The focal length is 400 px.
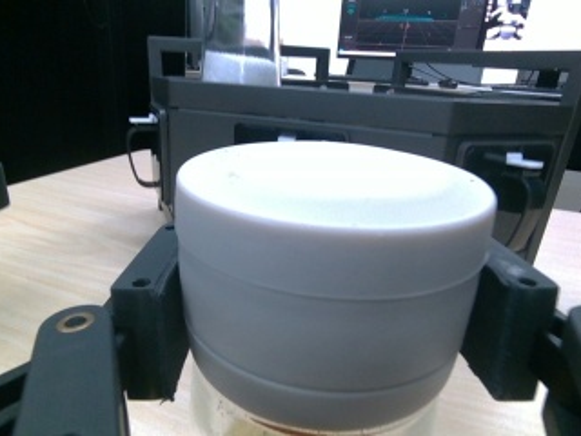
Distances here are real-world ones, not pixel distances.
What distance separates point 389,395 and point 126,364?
48 mm

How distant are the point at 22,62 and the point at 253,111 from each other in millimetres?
1517

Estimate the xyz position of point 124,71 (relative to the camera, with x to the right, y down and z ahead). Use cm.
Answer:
(-65.6, -57.7, 153.3)

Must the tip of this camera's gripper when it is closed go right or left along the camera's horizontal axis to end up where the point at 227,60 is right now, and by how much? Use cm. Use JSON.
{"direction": "left", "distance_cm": 4.9}

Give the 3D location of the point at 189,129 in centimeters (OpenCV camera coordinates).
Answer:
(-6.7, -5.8, 25.9)

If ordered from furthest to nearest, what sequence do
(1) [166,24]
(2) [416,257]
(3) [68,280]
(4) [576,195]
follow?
(1) [166,24] > (4) [576,195] > (3) [68,280] > (2) [416,257]

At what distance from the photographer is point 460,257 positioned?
6.4cm

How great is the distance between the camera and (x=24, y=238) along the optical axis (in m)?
0.31

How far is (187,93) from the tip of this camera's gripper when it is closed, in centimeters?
17.8

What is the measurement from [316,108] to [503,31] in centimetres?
179.3

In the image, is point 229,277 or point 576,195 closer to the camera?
point 229,277

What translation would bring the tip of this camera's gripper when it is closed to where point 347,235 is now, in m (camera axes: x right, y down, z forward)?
(0.003, -0.004, -0.056)

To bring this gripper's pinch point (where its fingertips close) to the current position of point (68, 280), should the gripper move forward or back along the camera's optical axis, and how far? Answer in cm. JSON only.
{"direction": "forward", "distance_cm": 15.0}

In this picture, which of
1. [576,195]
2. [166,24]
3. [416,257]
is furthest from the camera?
[166,24]

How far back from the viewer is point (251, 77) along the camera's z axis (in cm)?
26.9

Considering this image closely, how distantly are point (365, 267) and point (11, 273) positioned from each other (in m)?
0.29

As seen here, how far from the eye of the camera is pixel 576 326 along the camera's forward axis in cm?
6.4

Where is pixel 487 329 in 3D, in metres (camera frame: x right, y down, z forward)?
(0.039, 0.022, 0.079)

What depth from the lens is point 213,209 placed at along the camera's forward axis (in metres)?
0.06

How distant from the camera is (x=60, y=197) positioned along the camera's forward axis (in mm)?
411

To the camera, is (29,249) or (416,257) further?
(29,249)

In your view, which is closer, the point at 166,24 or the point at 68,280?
the point at 68,280

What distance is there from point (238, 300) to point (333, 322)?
0.01 metres

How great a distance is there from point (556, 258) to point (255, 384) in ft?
1.23

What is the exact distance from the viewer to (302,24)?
3416 millimetres

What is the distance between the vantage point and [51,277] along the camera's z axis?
0.872ft

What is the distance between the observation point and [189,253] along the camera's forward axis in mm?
70
